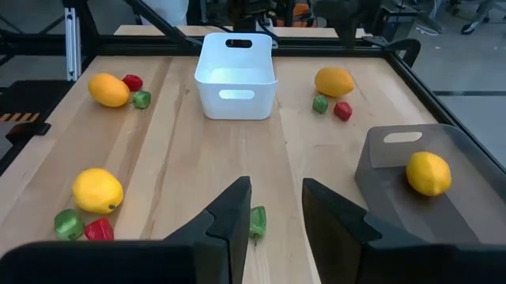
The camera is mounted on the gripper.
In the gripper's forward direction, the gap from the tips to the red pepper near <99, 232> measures 6 in.
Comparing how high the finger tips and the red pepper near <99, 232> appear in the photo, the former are higher.
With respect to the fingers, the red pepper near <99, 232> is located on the left.
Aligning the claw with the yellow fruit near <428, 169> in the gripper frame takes 9 in right and 4 in down.
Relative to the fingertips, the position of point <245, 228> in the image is lower.
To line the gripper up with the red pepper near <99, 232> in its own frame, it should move 7 in left and 6 in down.
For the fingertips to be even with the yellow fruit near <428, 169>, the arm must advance 8 in.
